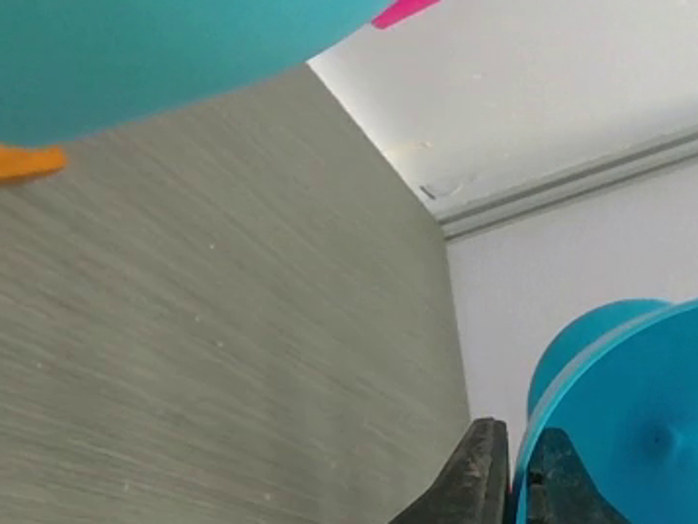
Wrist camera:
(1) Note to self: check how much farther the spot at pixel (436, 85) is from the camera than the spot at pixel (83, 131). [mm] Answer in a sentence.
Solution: The additional distance from the camera to the spot at pixel (436, 85), beyond the spot at pixel (83, 131), is 669 millimetres.
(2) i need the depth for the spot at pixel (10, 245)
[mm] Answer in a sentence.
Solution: In camera coordinates, the spot at pixel (10, 245) has a depth of 396 millimetres.
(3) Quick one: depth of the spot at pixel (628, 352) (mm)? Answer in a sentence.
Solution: The camera sees the spot at pixel (628, 352) at a depth of 122 millimetres.
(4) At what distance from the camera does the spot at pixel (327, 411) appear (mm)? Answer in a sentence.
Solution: The spot at pixel (327, 411) lies at roughly 598 millimetres from the camera.
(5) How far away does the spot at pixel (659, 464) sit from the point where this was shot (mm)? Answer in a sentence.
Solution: The distance between the lens and the spot at pixel (659, 464) is 134 millimetres.
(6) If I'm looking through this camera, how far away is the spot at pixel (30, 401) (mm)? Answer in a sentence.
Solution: The range from the camera to the spot at pixel (30, 401) is 372 millimetres.
